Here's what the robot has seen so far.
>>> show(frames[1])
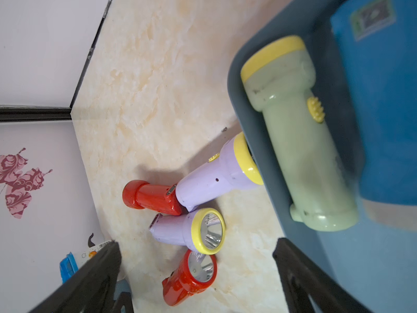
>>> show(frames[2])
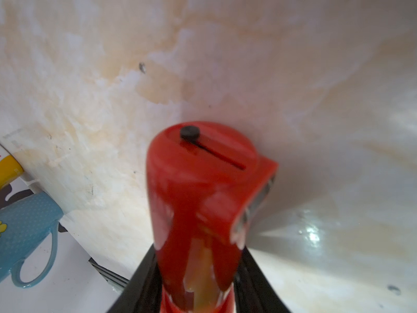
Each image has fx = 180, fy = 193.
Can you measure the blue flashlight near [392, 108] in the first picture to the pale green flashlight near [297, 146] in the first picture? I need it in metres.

0.046 m

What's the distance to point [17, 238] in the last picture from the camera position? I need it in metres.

0.231 m

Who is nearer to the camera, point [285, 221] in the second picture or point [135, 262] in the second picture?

point [285, 221] in the second picture

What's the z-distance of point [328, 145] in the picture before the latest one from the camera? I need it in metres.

0.119 m

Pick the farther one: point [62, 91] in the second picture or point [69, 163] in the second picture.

point [69, 163] in the second picture

